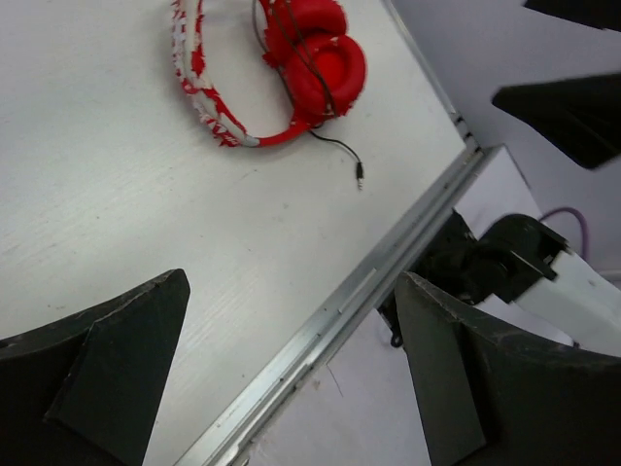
the headphones at <311, 58> distance from lens: 388mm
closer one (the spot at pixel <565, 58>, the spot at pixel <249, 345>): the spot at pixel <249, 345>
the spot at pixel <321, 35> depth from viewpoint: 402mm
depth of the spot at pixel <163, 316>: 128mm
depth at the spot at pixel <607, 36>: 489mm
range the headphones at <311, 58> to the spot at pixel <362, 379>: 346mm
sensor-to-spot at pixel <509, 219> distance: 402mm
